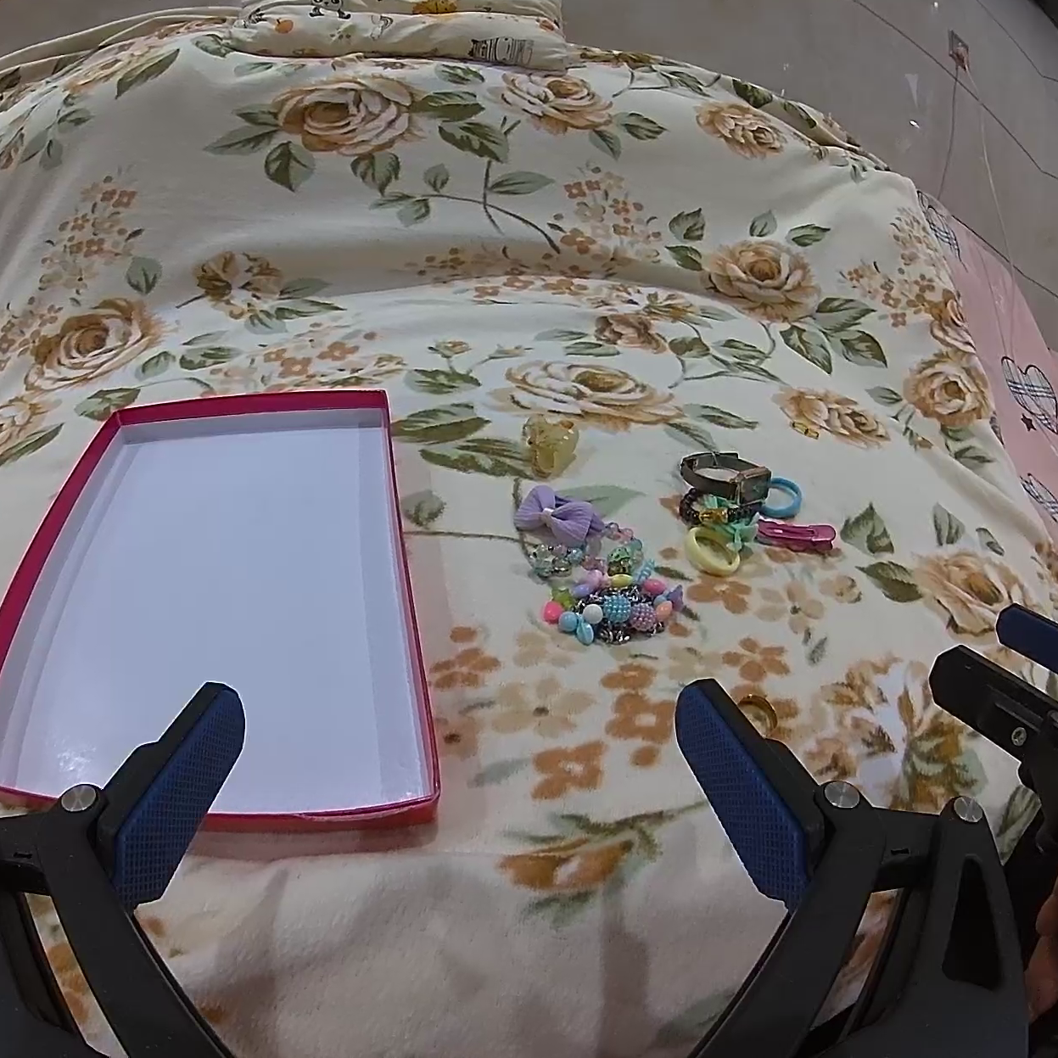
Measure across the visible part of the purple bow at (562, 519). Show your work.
True size ≈ 4.6 cm
Edge pixels: (522, 502), (593, 532)
Size in the image = √((593 − 522)² + (532 − 502)²) = 77 px
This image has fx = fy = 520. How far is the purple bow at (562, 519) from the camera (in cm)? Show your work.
Depth = focal length × true size / size in the image = 520 × 4.6 / 77 = 31.1 cm
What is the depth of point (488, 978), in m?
0.120
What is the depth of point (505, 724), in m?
0.206
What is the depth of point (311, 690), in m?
0.216
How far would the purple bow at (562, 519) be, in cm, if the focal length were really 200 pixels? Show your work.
Depth = focal length × true size / size in the image = 200 × 4.6 / 77 = 11.9 cm
